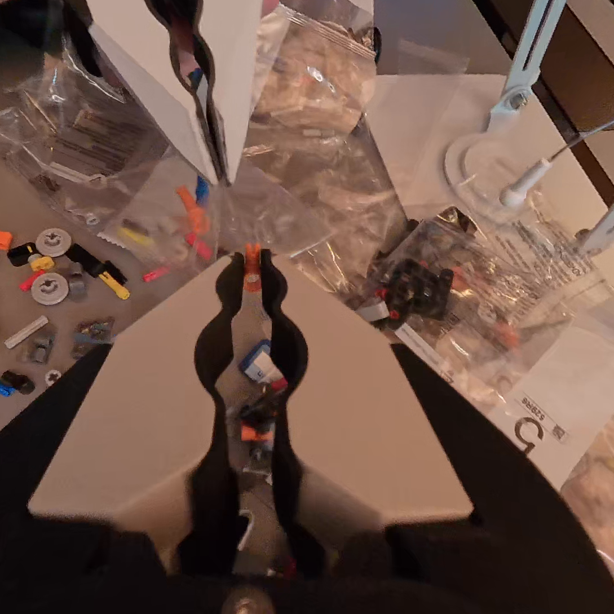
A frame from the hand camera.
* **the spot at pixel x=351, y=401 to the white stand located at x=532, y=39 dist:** 35.3 cm
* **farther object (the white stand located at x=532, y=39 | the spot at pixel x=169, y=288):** the white stand located at x=532, y=39
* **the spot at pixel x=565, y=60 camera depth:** 45.9 cm
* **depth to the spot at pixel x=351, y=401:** 8.3 cm
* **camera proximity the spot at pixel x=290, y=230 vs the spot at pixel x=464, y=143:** the spot at pixel x=290, y=230
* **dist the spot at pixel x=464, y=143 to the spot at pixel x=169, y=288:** 25.1 cm
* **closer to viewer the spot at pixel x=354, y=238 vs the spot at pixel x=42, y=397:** the spot at pixel x=42, y=397
